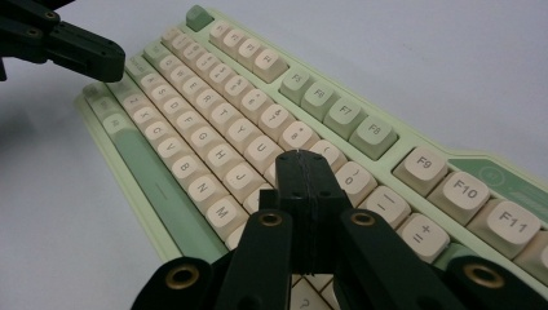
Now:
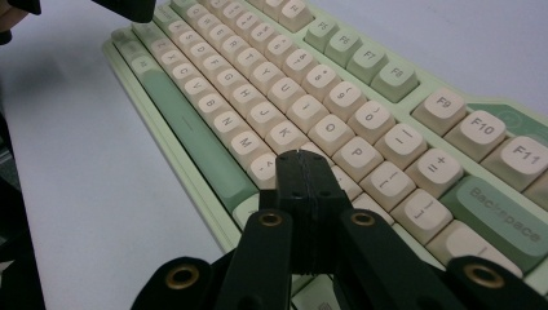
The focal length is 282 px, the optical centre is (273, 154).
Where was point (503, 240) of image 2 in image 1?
out of view
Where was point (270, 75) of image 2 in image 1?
[246, 134]
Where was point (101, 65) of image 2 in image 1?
[75, 118]
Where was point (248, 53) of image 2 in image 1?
[222, 109]
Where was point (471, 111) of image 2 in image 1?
[453, 169]
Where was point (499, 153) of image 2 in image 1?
[485, 218]
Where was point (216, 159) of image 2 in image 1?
[193, 232]
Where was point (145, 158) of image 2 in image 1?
[121, 223]
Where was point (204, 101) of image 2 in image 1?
[179, 165]
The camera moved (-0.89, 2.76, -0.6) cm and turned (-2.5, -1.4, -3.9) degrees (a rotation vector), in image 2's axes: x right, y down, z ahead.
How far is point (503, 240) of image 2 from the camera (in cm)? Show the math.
Match in image 1: out of view, so can't triangulate
Estimated depth ~ 10.4 cm
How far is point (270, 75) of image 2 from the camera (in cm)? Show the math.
Match in image 1: (246, 134)
Lens distortion: small
Without the rotation = (246, 134) rotated by (2.5, 1.4, 3.9) degrees = (255, 120)
Parallax in y = 120 - 75 = 45 px
Pixels from centre = 120 - 154 = -34 px
Depth = (focal length * move down - pixels from centre * move ahead) / parallax = (282 * 2.76 - (-34) * (-0.6)) / 45 = (778.32 - 20.4) / 45 = 757.92 / 45 = 16.8 cm
